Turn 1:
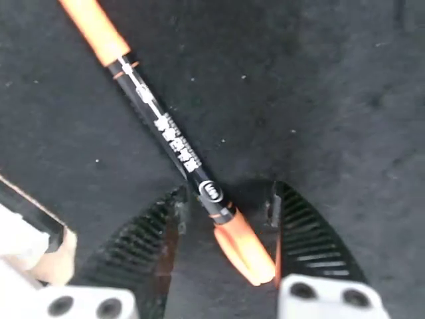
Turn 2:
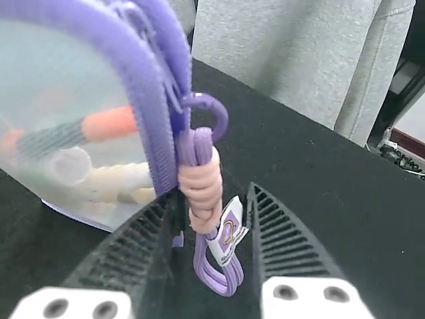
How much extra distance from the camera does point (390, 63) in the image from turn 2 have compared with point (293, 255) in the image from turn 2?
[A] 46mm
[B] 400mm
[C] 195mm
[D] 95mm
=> [B] 400mm
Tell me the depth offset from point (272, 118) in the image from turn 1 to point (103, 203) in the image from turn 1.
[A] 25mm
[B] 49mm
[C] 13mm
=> [A] 25mm
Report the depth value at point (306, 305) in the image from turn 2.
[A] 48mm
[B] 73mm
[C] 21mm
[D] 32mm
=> [B] 73mm
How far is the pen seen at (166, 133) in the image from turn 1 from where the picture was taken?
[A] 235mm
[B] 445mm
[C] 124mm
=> [C] 124mm
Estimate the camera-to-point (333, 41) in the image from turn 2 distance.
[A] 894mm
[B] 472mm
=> [B] 472mm
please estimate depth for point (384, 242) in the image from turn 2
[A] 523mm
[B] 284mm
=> [B] 284mm
